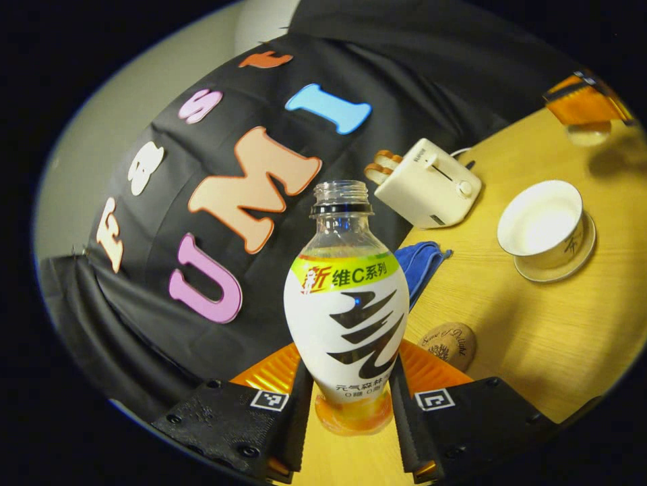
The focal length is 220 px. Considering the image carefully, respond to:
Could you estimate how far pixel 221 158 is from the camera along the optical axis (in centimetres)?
66.3

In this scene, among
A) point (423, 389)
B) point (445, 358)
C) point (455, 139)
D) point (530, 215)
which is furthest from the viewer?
point (455, 139)

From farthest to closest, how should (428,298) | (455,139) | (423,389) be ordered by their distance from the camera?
(455,139), (428,298), (423,389)

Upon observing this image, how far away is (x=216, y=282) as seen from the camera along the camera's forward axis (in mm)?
696

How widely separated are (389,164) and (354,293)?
17.83 inches

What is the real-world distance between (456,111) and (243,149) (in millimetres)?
862

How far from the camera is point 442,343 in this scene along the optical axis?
0.669ft

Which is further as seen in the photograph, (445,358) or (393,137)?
(393,137)

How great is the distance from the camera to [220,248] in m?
0.68

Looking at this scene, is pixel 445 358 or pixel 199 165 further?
pixel 199 165

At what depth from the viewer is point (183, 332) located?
0.66 m

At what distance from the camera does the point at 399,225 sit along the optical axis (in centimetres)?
68.4

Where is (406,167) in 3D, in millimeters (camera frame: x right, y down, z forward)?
(150, -160, 357)

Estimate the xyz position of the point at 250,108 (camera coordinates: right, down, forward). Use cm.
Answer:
(-31.4, -59.7, 66.6)

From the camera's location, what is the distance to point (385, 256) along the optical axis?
9.3 cm

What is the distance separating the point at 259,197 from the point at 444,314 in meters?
0.62

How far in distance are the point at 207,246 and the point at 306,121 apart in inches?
23.98

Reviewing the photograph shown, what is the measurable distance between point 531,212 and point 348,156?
2.072ft

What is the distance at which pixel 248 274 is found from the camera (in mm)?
690

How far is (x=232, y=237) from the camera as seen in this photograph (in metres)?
0.67

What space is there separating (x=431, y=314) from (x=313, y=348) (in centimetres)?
25.9

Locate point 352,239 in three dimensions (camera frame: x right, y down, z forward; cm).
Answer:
(1.3, -0.2, 9.7)

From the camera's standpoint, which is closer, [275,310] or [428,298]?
[428,298]
